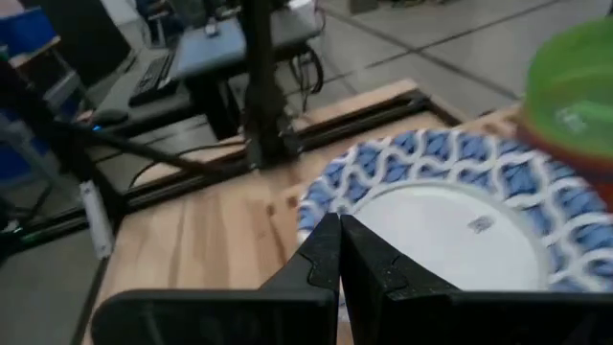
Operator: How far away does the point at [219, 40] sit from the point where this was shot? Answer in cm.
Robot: 107.3 cm
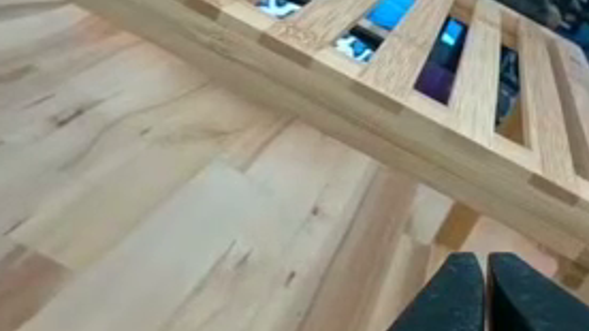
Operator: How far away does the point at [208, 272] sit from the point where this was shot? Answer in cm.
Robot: 38.1 cm
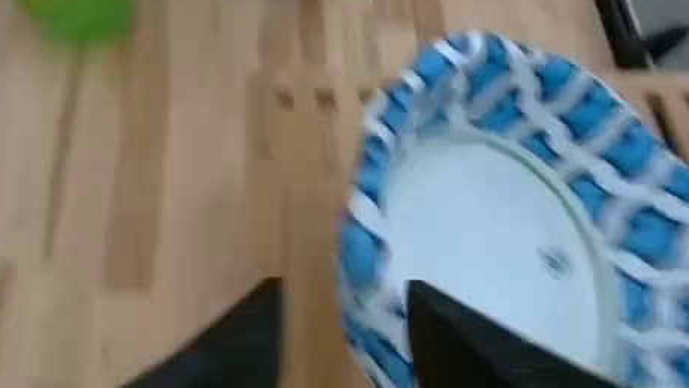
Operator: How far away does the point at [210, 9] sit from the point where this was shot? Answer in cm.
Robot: 53.9 cm
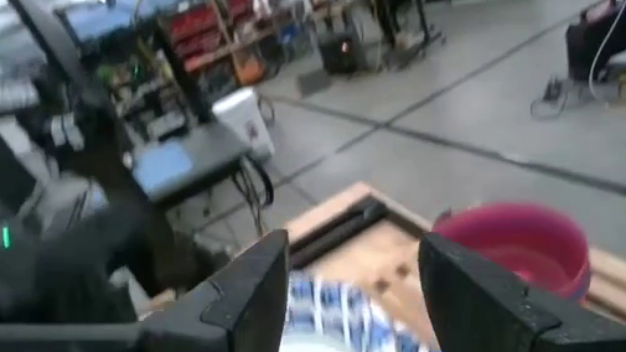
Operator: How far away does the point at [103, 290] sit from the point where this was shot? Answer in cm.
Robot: 26.6 cm
